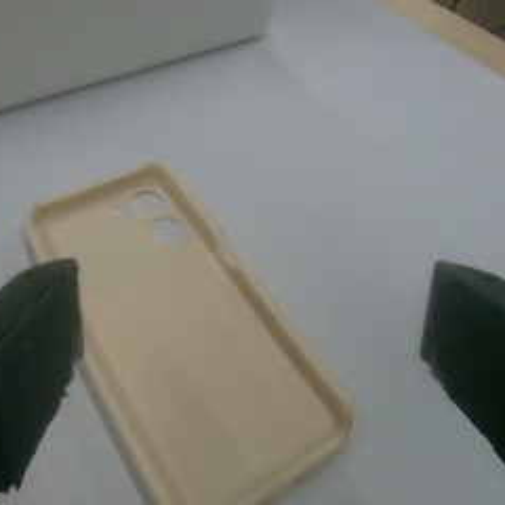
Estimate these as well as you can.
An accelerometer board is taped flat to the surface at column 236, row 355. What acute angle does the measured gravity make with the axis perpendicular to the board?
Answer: 0°
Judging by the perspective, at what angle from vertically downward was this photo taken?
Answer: 37°
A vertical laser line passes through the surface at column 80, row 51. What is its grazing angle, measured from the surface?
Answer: 3°
